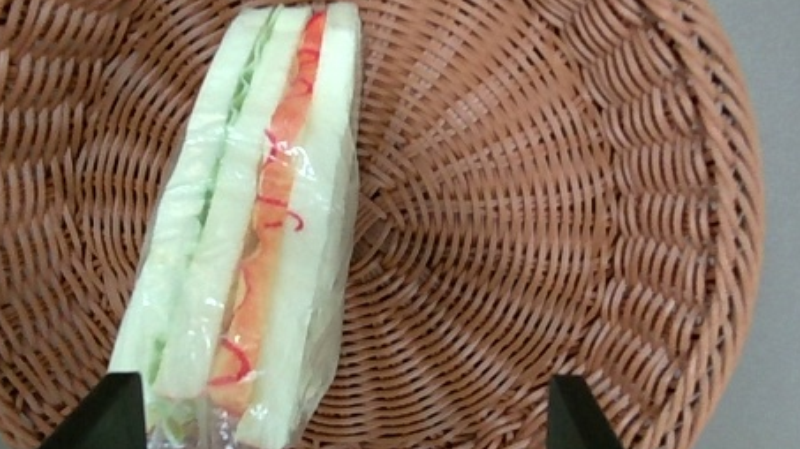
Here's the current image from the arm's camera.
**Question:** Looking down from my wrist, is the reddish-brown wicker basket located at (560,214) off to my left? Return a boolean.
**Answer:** False

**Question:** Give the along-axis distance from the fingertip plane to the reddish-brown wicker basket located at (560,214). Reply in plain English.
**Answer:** 0.108 m in the pointing direction.

